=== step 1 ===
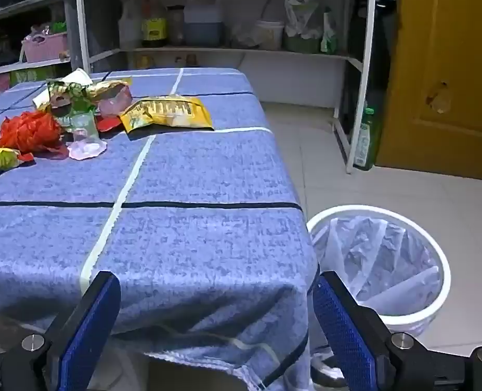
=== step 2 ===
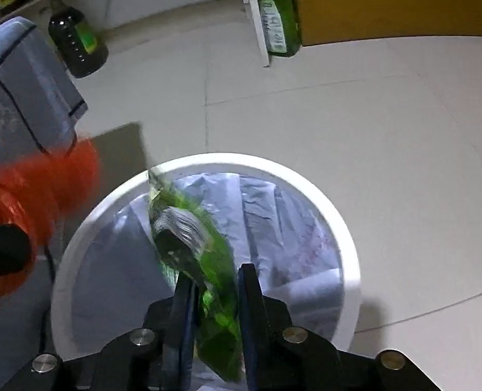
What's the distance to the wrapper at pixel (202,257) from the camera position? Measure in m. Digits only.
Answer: 0.10
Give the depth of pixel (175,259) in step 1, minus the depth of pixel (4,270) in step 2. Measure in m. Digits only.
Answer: 0.12
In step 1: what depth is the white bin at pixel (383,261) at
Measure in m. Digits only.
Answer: 0.53
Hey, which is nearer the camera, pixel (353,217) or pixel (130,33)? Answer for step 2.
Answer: pixel (353,217)
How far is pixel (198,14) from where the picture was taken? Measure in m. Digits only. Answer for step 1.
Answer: 1.16
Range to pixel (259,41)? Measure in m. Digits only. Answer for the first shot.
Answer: 1.20
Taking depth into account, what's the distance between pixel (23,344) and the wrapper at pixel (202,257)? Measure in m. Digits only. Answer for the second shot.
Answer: 0.22
